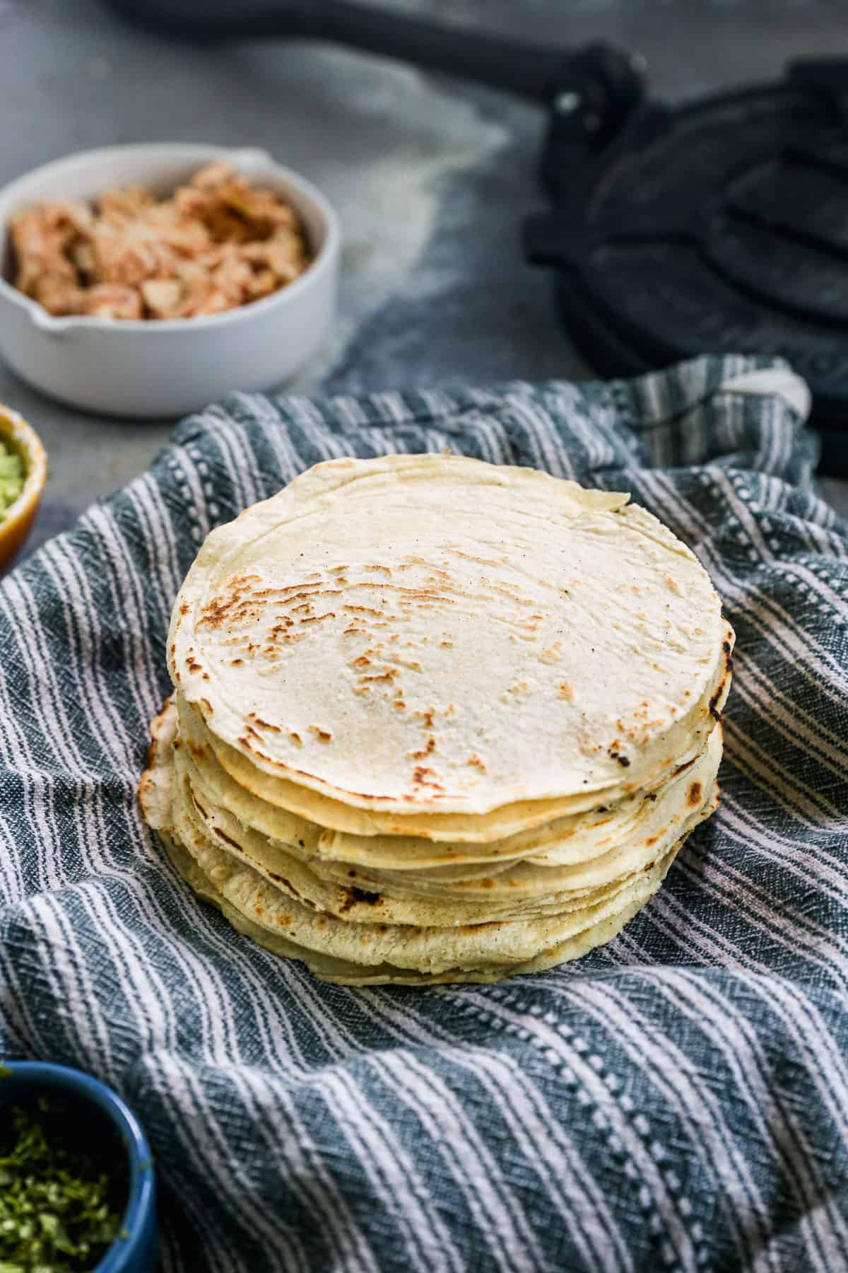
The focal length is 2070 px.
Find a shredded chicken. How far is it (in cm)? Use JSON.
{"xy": [160, 250], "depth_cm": 78.4}
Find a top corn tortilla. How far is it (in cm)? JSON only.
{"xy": [446, 636], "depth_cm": 54.4}
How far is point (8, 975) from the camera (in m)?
0.518
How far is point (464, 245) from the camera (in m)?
0.906
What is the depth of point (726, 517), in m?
0.636
